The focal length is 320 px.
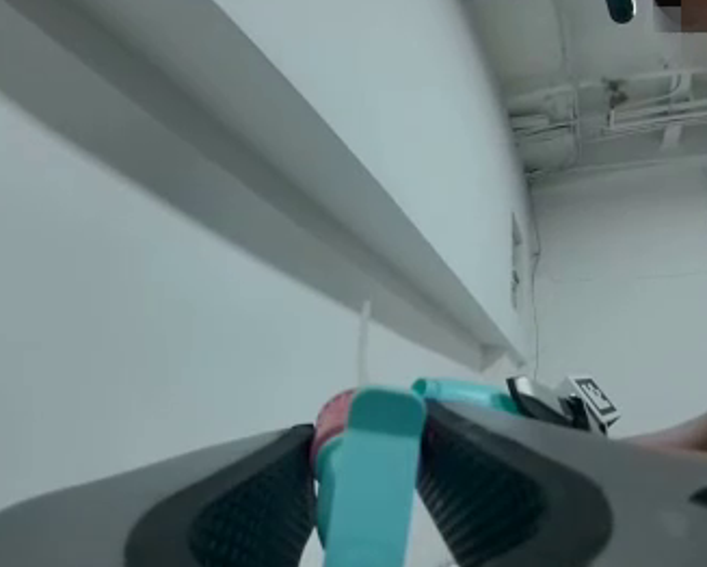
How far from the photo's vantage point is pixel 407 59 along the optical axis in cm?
62.1

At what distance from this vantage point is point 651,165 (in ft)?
6.595

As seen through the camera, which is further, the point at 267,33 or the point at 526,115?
the point at 526,115

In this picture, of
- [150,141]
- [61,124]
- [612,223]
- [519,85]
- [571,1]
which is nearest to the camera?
[61,124]

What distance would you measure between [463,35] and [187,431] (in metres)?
1.606

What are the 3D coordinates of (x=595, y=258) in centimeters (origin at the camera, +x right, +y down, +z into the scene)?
(181.9, -15.0, 212.0)

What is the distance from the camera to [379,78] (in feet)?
1.674

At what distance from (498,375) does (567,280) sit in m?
1.048

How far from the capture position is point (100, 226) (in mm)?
319

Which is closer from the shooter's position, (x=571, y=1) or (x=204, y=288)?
(x=204, y=288)

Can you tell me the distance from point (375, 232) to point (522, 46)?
1.812m

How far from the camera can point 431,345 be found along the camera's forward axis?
1.104 meters

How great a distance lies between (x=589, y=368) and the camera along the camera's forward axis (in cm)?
191.5

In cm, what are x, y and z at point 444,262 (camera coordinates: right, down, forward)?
(21.5, -4.7, 75.5)

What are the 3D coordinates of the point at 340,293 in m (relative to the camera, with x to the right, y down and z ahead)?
(-0.028, 0.021, 0.694)

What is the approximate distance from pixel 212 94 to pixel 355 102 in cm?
20.9

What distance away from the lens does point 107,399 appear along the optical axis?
0.326 meters

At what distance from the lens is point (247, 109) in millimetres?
399

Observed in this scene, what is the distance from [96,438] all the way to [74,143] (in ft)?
1.112

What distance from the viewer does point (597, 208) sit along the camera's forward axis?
7.227ft

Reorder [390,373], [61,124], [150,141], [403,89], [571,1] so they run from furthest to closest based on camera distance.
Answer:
[571,1] > [390,373] > [403,89] > [150,141] > [61,124]

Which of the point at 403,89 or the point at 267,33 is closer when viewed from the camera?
the point at 267,33

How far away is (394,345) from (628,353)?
1.970 metres
